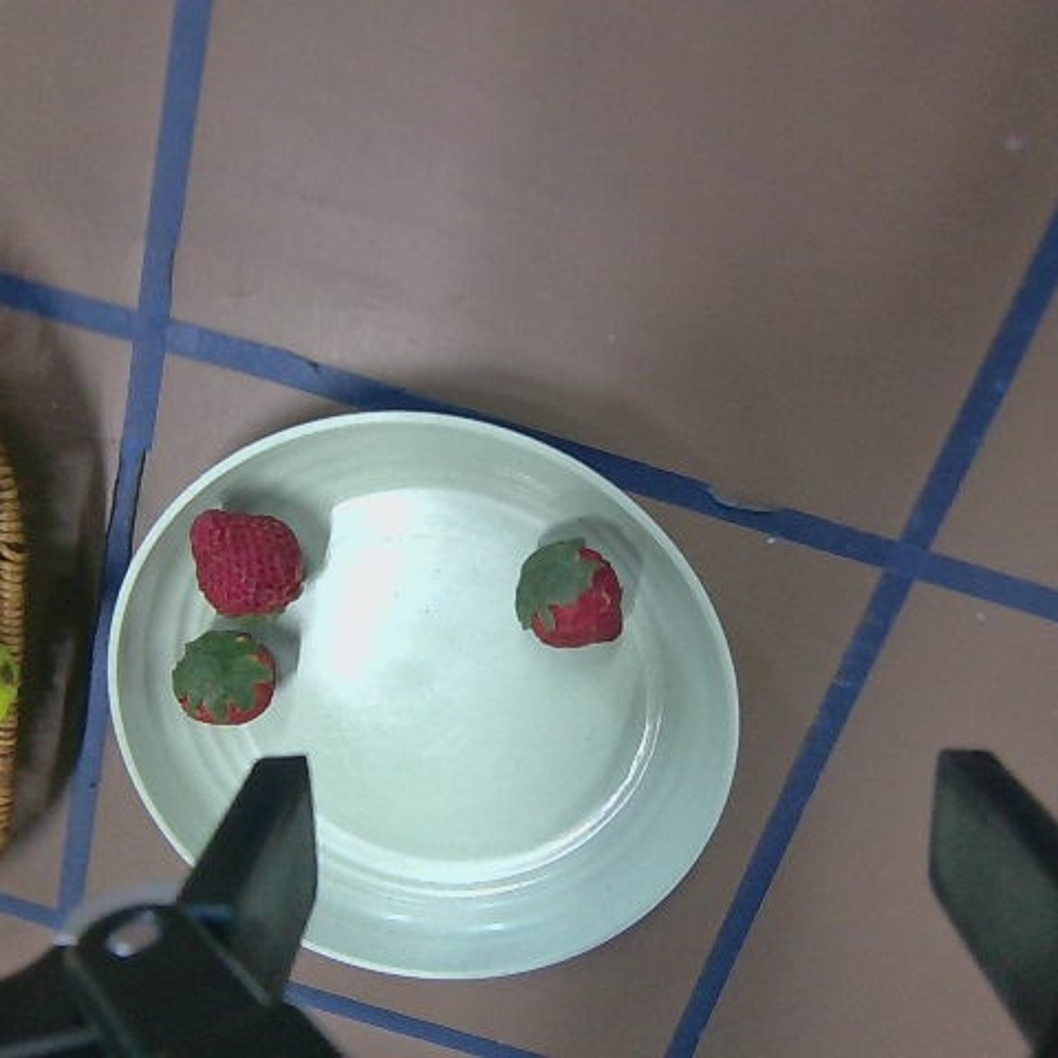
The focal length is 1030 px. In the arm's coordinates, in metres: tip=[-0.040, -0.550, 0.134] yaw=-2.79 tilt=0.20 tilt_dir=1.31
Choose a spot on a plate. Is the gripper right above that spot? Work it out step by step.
Plate: at (516, 792)
Where the gripper would land: (655, 468)
Offset right in the picture ≈ -0.043 m
Offset up in the picture ≈ -0.110 m
Picture right, in the arm's axes = (cos(yaw), sin(yaw)) = (cos(-2.79), sin(-2.79)) = (-0.939, -0.344)
Picture up, in the arm's axes = (-sin(yaw), cos(yaw)) = (0.344, -0.939)
Move = offset right × picture right + offset up × picture up = -0.043 × (-0.939, -0.344) + (-0.110) × (0.344, -0.939) = (0.003, 0.118) m
Target = tip + move = (-0.040, -0.550) + (0.003, 0.118) = (-0.037, -0.432) m
Distance to move = √(0.003² + 0.118²) = 0.118 m
Lined up (within 0.02 m)? 0.118 ≥ 0.02, so no
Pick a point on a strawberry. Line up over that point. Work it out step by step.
Strawberry: at (569, 589)
Where the gripper would land: (655, 468)
Offset right in the picture ≈ -0.023 m
Offset up in the picture ≈ -0.029 m
Picture right, in the arm's axes = (cos(yaw), sin(yaw)) = (cos(-2.79), sin(-2.79)) = (-0.939, -0.344)
Picture up, in the arm's axes = (-sin(yaw), cos(yaw)) = (0.344, -0.939)
Move = offset right × picture right + offset up × picture up = -0.023 × (-0.939, -0.344) + (-0.029) × (0.344, -0.939) = (0.012, 0.035) m
Target = tip + move = (-0.040, -0.550) + (0.012, 0.035) = (-0.028, -0.515) m
Distance to move = √(0.012² + 0.035²) = 0.037 m
Lined up to begin with (within 0.02 m)? 0.037 ≥ 0.02, so no
